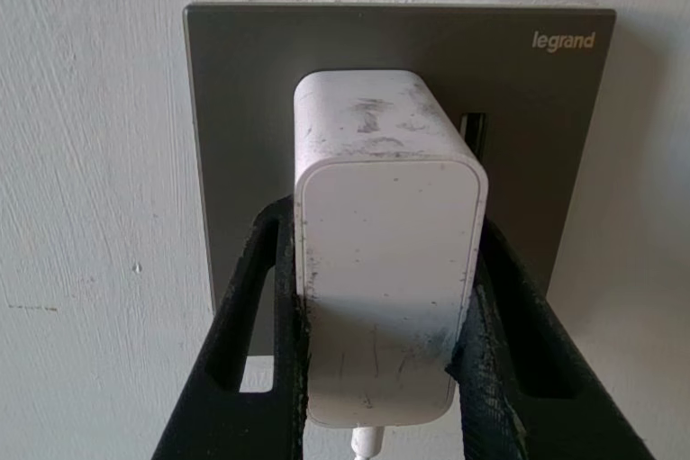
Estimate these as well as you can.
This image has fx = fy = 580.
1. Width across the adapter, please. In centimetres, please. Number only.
3.0
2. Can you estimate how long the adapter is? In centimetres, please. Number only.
7.3
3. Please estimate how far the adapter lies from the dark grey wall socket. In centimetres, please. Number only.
5.3
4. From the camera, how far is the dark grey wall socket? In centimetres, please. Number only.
12.5
